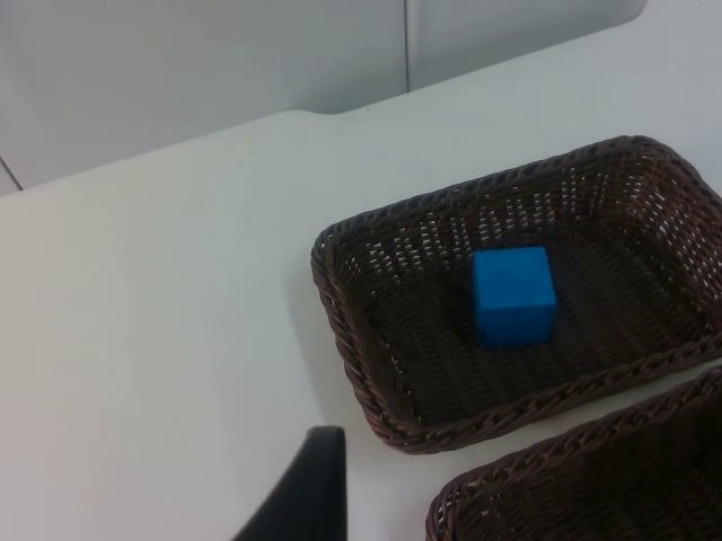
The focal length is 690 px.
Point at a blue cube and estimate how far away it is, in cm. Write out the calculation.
Position in the image: (514, 295)
Edges: (511, 248), (518, 344)
Apparent size = sqrt((518 - 511)**2 + (344 - 248)**2) = 96 px
True size ~ 7.0 cm
Distance = focal length * true size / apparent size = 690 * 7.0 / 96 = 50.3 cm
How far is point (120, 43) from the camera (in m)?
0.585
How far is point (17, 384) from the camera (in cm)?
53.1
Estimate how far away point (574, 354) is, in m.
0.494
